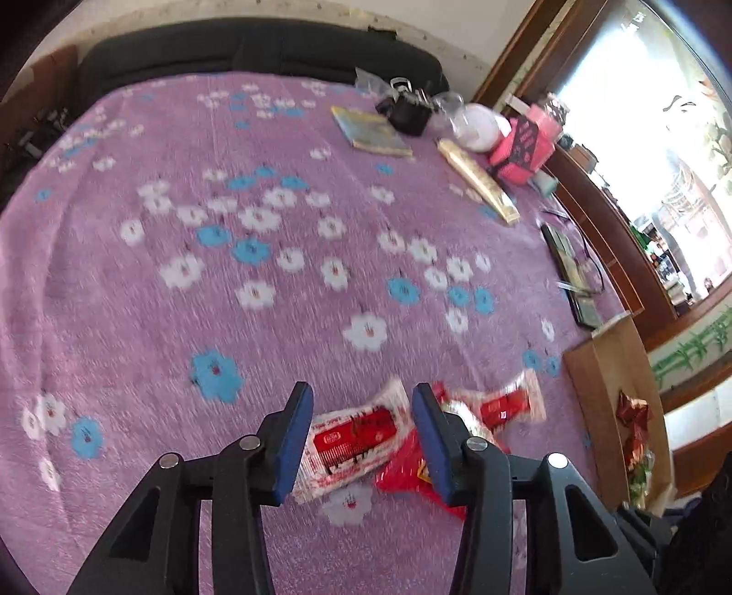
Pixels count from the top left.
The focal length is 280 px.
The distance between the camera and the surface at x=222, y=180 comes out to 0.179 metres.
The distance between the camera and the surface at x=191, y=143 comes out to 0.192 metres.
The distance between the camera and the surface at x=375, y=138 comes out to 0.285 metres.
